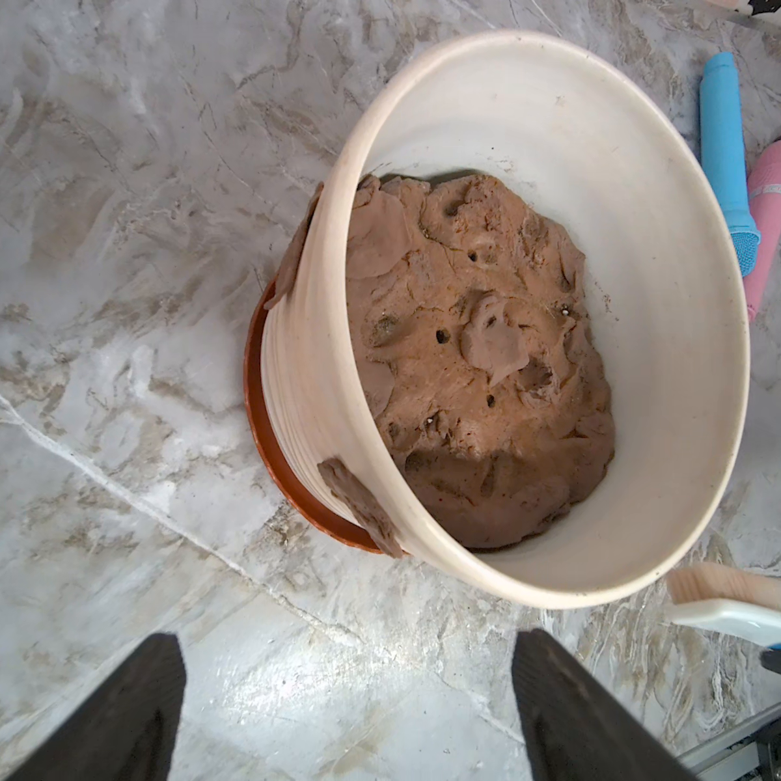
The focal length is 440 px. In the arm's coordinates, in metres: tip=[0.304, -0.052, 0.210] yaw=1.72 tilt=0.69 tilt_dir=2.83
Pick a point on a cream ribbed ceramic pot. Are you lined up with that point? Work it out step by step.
Cream ribbed ceramic pot: pixel (647, 271)
Spot straight below the gripper: (242, 534)
Gap right in the image: about 0.184 m
Gap up in the image: about 0.134 m
Image right, in the arm's axes = (cos(yaw), sin(yaw)) = (cos(1.72), sin(1.72)) = (-0.149, 0.989)
Image up, in the arm's axes = (-sin(yaw), cos(yaw)) = (-0.989, -0.149)
Move = gap right * image right + gap up * image up = 0.184 * (-0.149, 0.989) + 0.134 * (-0.989, -0.149) = (-0.160, 0.162) m
Target = tip + move = (0.304, -0.052) + (-0.160, 0.162) = (0.144, 0.110) m
Distance to move = sqrt((-0.160)^2 + 0.162^2) = 0.228 m
Lined up (within 0.02 m)? 0.228 >= 0.02, so no
